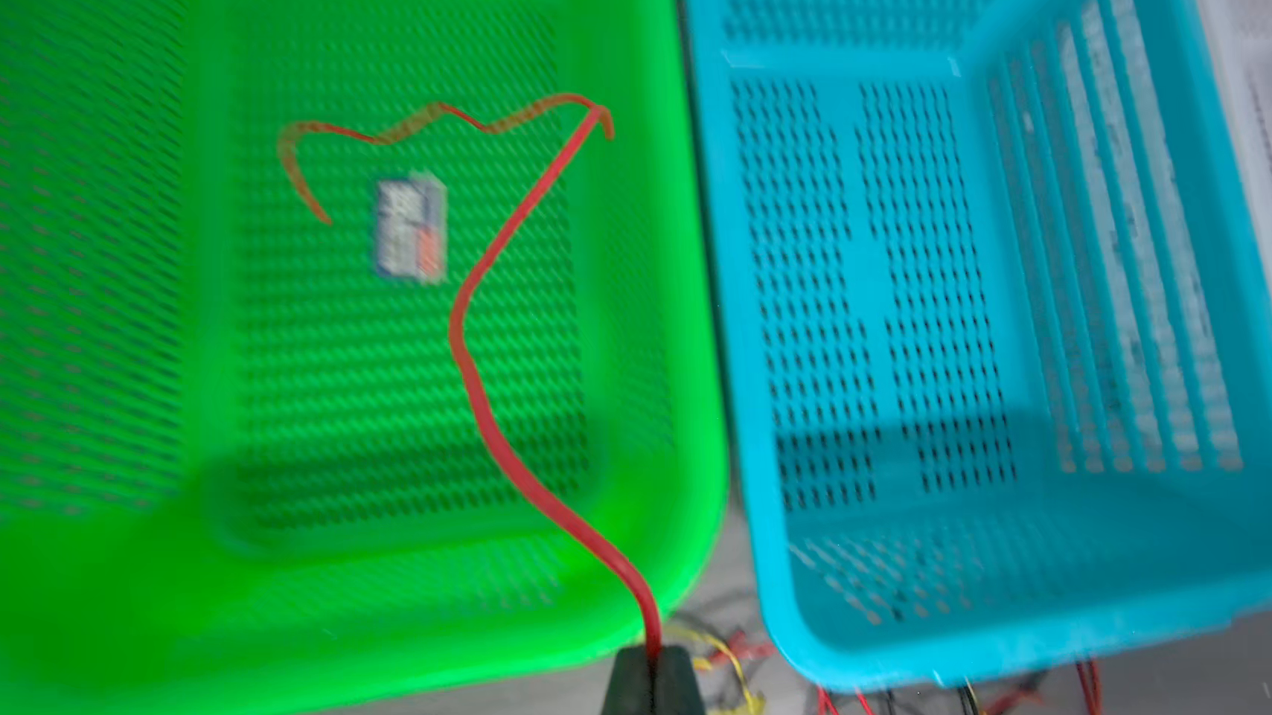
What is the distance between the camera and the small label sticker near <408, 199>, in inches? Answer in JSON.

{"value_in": 10.5}

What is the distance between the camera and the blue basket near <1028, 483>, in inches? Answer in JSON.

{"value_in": 12.0}

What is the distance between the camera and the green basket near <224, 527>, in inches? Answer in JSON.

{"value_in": 9.1}

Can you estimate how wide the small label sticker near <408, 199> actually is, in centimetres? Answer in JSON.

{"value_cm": 3.5}

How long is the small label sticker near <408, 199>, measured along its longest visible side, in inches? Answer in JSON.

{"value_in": 2.1}

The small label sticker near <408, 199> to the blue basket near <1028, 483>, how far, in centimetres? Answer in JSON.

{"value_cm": 39.2}

